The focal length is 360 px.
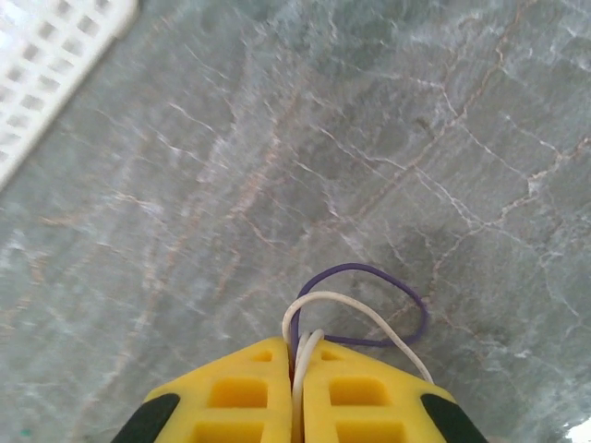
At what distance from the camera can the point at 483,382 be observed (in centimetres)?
10.7

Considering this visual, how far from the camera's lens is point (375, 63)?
0.13m

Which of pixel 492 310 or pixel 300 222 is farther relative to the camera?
pixel 300 222

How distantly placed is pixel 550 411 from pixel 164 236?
0.14 meters

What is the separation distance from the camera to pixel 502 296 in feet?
0.35

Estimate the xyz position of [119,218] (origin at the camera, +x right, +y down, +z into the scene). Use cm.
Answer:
(-8.0, 0.0, 16.1)

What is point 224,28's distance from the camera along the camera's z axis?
153 mm

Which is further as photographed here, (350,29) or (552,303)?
(350,29)

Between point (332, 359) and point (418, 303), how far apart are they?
4.7 centimetres

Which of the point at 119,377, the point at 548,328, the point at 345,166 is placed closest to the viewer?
the point at 548,328

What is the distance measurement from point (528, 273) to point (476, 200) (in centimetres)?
2.6

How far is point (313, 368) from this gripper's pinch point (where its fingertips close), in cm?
2.0

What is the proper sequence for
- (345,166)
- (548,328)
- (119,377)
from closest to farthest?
(548,328) → (345,166) → (119,377)

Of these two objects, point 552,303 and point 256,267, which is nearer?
point 552,303

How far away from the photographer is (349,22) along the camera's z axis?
0.13 metres

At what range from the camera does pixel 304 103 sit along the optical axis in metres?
0.14

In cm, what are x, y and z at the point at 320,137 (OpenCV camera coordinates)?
(0.8, -3.0, 13.3)

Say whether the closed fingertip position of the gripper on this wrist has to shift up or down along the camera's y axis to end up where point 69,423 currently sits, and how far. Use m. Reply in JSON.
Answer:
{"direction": "down", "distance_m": 0.055}

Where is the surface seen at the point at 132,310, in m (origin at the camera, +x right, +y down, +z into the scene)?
(-0.071, 0.039, 0.153)

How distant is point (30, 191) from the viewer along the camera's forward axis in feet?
0.60

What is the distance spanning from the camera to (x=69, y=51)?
152 mm

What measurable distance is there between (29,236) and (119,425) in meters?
0.10

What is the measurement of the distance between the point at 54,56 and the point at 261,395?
0.16m

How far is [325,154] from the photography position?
13.2cm

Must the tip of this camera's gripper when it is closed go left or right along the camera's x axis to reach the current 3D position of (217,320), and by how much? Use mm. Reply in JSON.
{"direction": "left", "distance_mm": 32}

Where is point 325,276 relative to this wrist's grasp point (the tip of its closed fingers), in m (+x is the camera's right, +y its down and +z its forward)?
(0.009, -0.015, 0.033)
